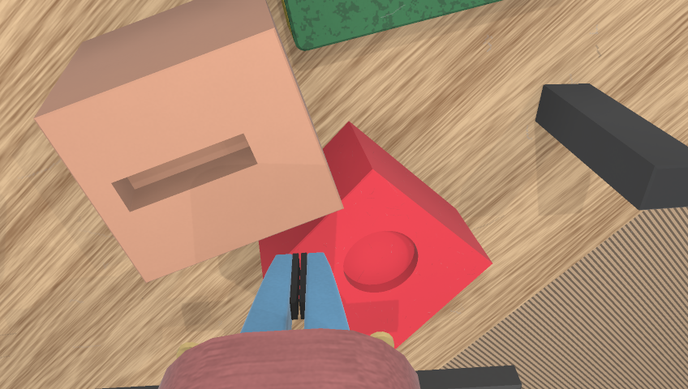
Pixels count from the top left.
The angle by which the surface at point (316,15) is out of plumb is 90 degrees.
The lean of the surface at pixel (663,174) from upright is 90 degrees.
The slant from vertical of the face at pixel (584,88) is 0 degrees.
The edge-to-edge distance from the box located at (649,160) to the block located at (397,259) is 5.5cm.
